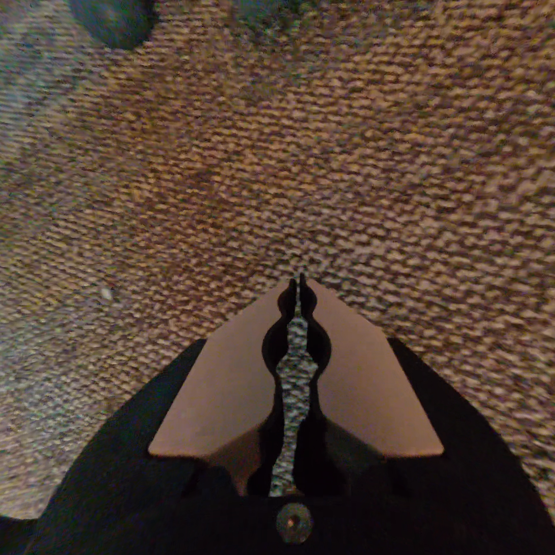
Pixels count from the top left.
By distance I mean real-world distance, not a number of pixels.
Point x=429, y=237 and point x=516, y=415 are 10.4cm apart.
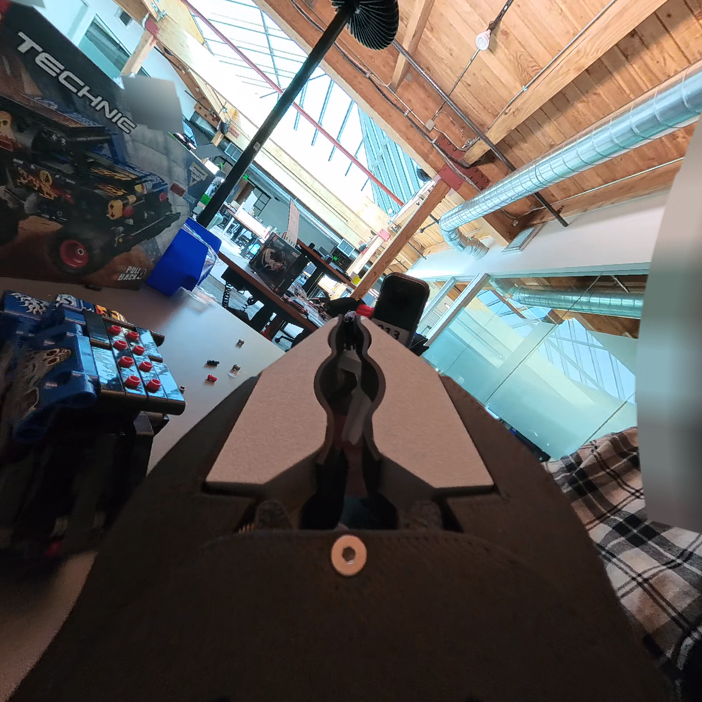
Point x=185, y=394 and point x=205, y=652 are 29.2cm apart.
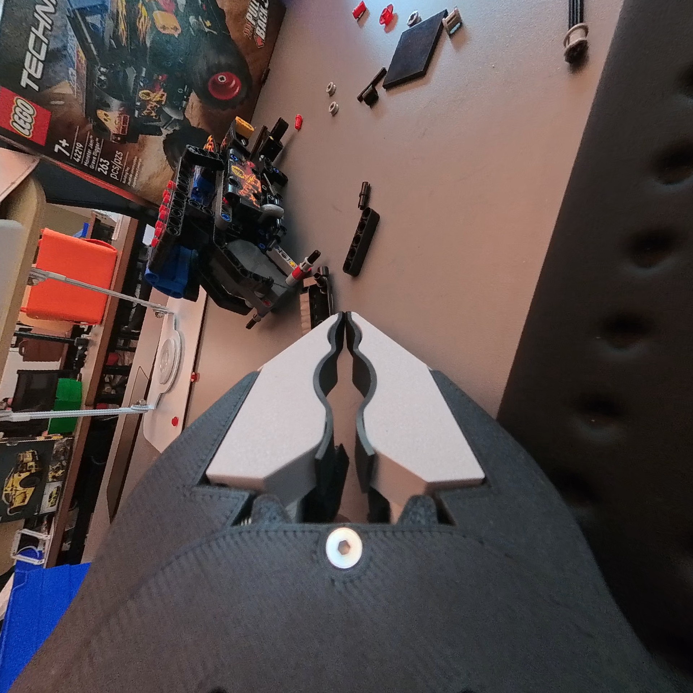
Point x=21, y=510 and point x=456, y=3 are 228.1cm apart.
